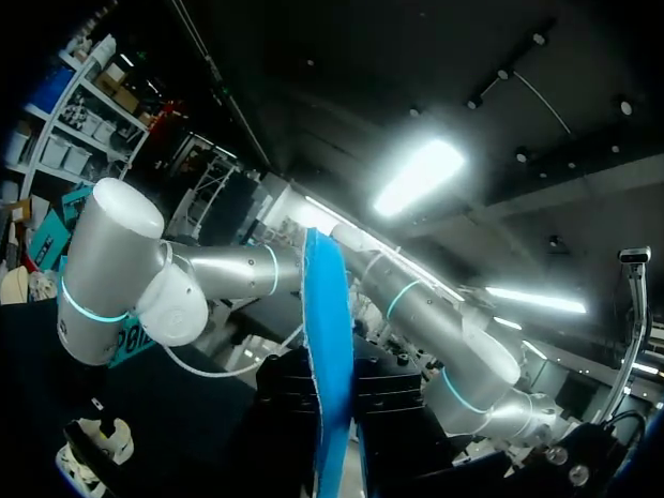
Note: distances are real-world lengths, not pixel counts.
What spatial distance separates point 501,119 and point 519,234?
1.497 meters

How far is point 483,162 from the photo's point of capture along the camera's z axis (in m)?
1.642

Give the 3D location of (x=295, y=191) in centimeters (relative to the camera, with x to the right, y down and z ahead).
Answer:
(-74.1, -115.6, 439.7)

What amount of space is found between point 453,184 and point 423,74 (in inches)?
49.86

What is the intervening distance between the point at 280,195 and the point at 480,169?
3559mm

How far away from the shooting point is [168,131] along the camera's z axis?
2.561 m

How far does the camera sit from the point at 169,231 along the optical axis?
3253mm

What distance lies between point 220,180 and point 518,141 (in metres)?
4.345

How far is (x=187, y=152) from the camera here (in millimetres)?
3269

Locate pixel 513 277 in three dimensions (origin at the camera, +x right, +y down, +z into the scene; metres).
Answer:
(2.900, 0.453, 2.749)

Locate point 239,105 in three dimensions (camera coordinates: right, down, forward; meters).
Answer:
(-1.485, -2.280, 2.855)

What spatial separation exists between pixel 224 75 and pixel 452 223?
385.3 cm

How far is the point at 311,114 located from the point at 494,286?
4089 millimetres

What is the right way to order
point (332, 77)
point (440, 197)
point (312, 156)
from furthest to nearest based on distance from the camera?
point (312, 156) > point (440, 197) > point (332, 77)

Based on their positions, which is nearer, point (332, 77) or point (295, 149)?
point (332, 77)

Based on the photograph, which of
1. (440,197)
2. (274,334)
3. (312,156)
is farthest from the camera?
(312,156)

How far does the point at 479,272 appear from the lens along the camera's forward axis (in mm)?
3316

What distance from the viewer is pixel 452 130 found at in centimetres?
159.5

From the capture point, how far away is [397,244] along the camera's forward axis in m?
4.254

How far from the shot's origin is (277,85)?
2.231 m

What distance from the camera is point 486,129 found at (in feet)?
4.331

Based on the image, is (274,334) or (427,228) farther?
(427,228)

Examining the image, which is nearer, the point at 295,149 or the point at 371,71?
the point at 371,71
